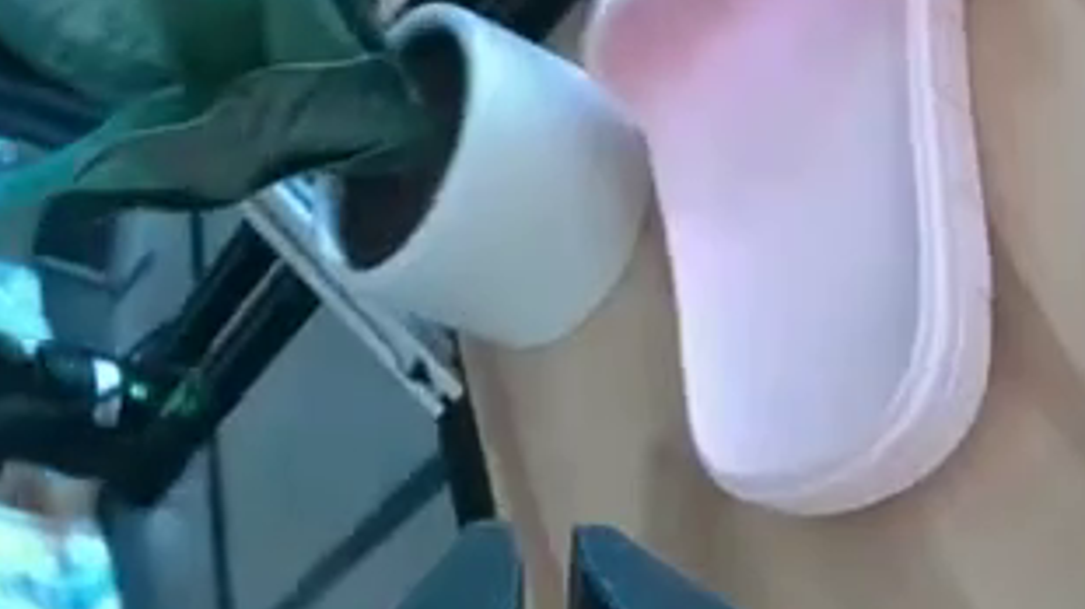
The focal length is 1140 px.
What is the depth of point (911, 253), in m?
0.265
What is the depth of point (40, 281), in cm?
338.7
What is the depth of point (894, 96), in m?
0.279
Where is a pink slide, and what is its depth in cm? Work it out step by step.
Location: (771, 47)
Endpoints: (650, 144), (967, 117)
Size in pixels = √((967 − 650)² + (144 − 117)²) = 318 px
Actual size ≈ 8.6 cm
Depth = focal length × actual size ÷ size in pixels = 1140 × 8.6 ÷ 318 = 30.8 cm
